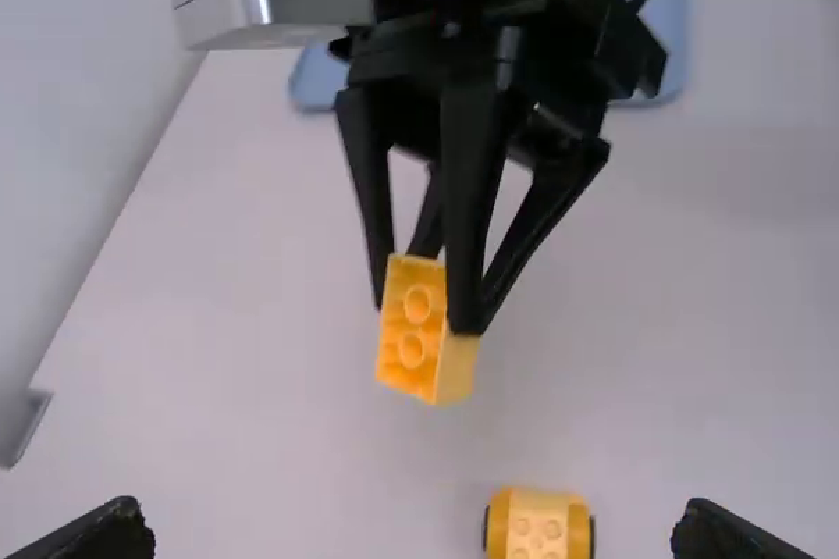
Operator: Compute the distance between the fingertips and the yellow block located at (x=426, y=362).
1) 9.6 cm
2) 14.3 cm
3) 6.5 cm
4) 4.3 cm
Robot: 1)
